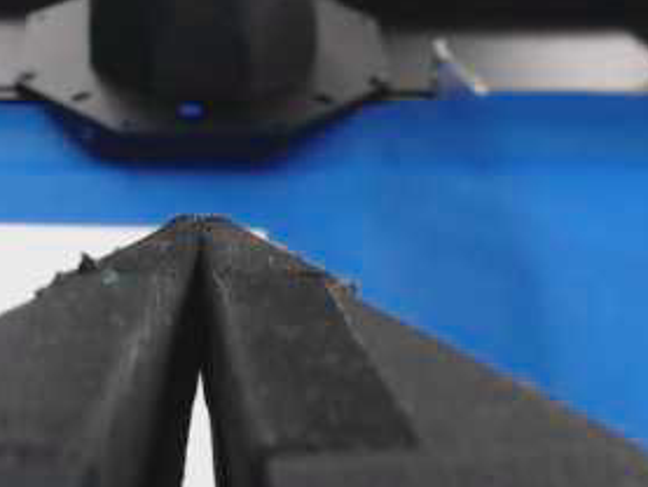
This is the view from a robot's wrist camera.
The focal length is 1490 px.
> Could you work out the distance between point <396, 122> and point <405, 87>, in cm?
3.7 centimetres
> Could you work out the distance between point <382, 115> and point <22, 148>, in cm?
19.1 centimetres
> Could you work out the distance between point <422, 268> and point <422, 235>, in cm?
2.6 centimetres
> Point <422, 268> closer than point <396, 122>?
yes
> Range to point <405, 87>, in cm?
82.1 centimetres
> Tell me how far into the scene point <422, 235> sits, measured from the camera. Use cm.
70.2 centimetres
> Tell me how far into the scene point <22, 148> sits, measured from the camera. Use cm.
75.1 centimetres
> From this vantage point, how far off is point <628, 111>, in cm?
79.9 centimetres
